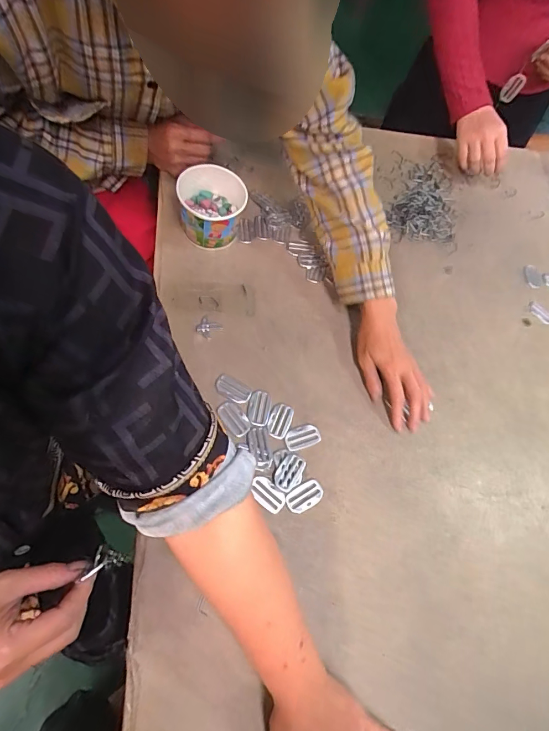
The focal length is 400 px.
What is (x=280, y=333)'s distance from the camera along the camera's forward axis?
1.805ft

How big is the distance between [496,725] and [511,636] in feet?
0.284

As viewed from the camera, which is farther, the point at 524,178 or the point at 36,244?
the point at 524,178

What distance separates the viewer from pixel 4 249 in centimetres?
18.4

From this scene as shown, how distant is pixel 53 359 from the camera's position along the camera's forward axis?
21.8 cm

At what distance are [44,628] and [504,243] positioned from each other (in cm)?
81.4

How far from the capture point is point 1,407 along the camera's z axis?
22.1cm

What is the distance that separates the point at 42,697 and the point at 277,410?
1.055 m

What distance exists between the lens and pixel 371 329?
540 millimetres

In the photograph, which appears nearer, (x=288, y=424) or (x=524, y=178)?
(x=288, y=424)

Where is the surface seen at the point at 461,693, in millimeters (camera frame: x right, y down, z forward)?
(197, 346, 424)

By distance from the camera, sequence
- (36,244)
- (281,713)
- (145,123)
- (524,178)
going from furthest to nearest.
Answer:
(524,178) → (145,123) → (281,713) → (36,244)

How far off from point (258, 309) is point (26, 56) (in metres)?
0.364

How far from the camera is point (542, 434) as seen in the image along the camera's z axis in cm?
57.9

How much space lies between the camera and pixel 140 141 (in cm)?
59.6

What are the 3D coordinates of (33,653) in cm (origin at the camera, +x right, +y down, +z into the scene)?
(-17.0, 20.4, 28.4)

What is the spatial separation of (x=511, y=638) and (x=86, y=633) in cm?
56.7

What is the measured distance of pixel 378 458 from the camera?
1.683 feet

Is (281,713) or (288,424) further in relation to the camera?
(288,424)

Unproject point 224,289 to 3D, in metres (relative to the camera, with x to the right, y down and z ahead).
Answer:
(-0.070, -0.107, 0.567)

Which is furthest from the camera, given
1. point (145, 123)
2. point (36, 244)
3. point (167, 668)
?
point (145, 123)

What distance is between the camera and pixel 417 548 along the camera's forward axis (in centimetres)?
47.9
